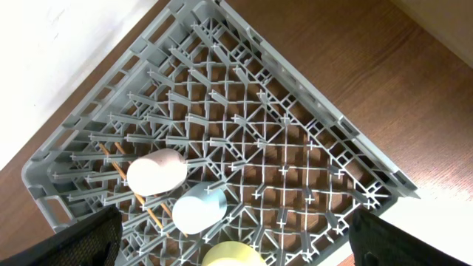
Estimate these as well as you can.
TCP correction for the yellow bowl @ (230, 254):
Left 6 millimetres / down 251 millimetres.
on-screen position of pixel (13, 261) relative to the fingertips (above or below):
Below.
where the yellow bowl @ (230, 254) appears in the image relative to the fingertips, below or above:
Below.
